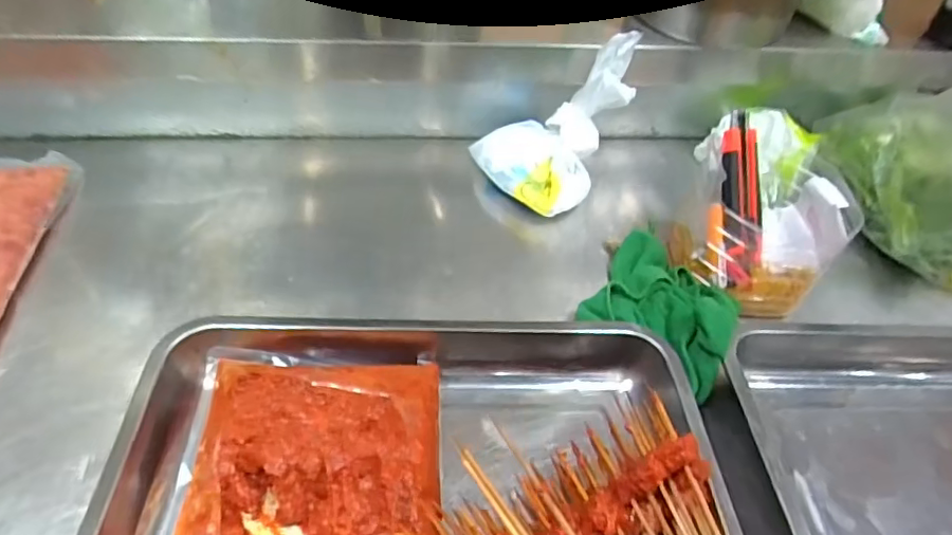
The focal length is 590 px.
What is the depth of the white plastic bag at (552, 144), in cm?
59.7
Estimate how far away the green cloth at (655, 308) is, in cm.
51.9
